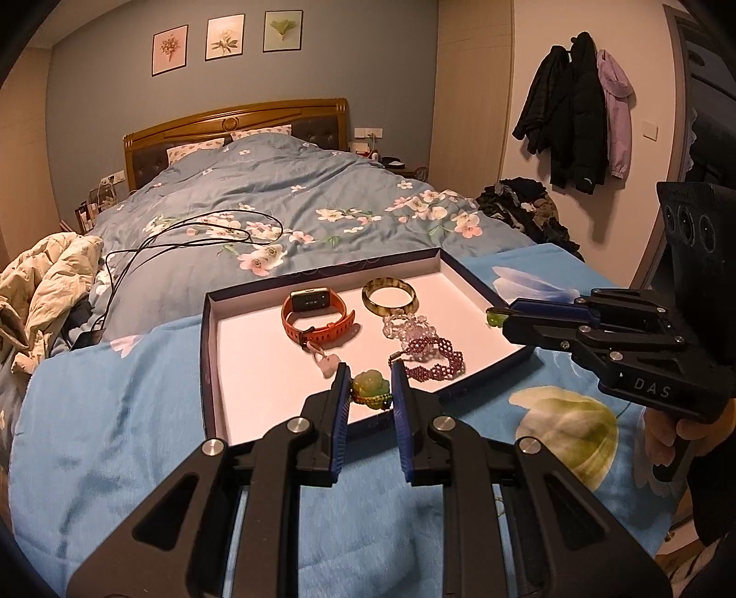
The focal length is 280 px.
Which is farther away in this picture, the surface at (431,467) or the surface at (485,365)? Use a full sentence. Between the surface at (431,467) and the surface at (485,365), the greater distance from the camera belongs to the surface at (485,365).
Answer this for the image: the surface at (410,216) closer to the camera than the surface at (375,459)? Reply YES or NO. NO
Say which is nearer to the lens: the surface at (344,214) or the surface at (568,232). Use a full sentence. Comparing the surface at (344,214) and the surface at (568,232), the smaller distance from the camera belongs to the surface at (344,214).
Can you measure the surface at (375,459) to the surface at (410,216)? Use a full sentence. The distance of the surface at (375,459) from the surface at (410,216) is about 74.5 cm.
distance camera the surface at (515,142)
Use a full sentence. From where the picture was taken, the surface at (515,142) is about 153.7 cm away.
